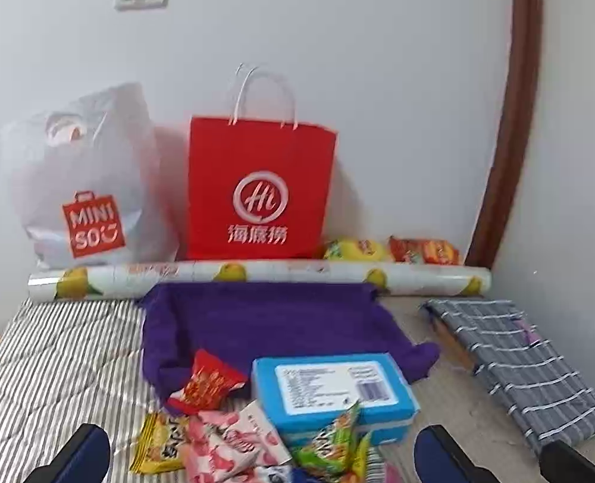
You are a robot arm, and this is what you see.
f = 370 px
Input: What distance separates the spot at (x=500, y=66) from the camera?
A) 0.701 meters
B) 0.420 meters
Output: A
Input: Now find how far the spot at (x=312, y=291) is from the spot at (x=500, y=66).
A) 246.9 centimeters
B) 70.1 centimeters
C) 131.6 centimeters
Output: B
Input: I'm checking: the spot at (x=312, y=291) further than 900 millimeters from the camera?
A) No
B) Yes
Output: A
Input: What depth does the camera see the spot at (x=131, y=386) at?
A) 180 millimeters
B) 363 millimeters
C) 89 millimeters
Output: B
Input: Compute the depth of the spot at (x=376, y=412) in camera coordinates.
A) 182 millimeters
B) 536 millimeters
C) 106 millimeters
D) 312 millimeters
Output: D
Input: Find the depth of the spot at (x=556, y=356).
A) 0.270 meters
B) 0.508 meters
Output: B
